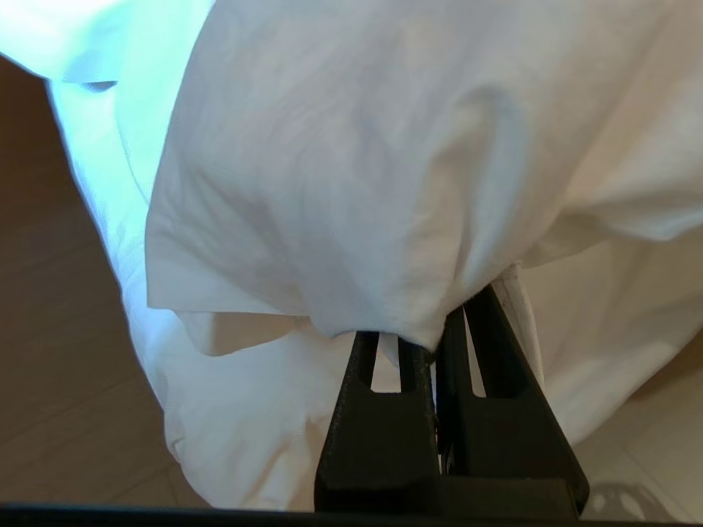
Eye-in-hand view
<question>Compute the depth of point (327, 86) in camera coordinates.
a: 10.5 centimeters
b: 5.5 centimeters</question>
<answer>a: 10.5 centimeters</answer>
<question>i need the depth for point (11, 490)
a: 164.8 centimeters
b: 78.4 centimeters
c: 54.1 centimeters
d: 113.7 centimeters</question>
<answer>b: 78.4 centimeters</answer>
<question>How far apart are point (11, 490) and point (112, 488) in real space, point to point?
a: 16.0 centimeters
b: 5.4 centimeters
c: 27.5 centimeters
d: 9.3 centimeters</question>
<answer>a: 16.0 centimeters</answer>
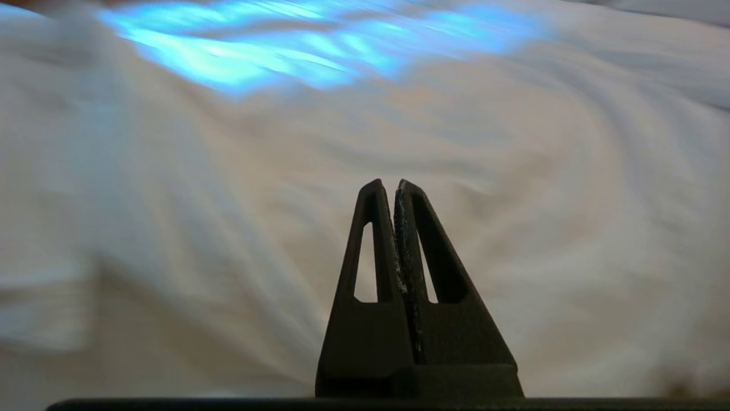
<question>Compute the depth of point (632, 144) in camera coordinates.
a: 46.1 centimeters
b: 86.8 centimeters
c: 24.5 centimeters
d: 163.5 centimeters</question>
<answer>a: 46.1 centimeters</answer>
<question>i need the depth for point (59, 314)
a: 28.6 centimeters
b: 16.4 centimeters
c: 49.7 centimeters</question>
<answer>a: 28.6 centimeters</answer>
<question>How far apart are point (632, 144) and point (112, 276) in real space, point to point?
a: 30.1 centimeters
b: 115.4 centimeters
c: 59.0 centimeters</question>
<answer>c: 59.0 centimeters</answer>
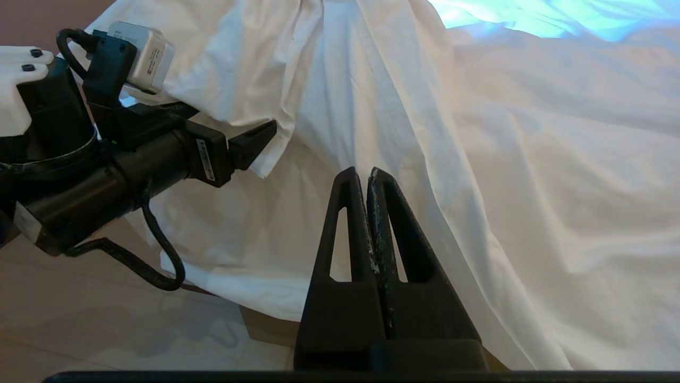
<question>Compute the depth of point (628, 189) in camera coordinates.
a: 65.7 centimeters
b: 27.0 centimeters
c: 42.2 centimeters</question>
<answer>b: 27.0 centimeters</answer>
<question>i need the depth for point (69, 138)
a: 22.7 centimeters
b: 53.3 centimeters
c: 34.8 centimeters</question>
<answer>a: 22.7 centimeters</answer>
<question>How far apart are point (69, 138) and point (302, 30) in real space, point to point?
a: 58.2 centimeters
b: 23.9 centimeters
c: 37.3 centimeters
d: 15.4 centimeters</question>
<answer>b: 23.9 centimeters</answer>
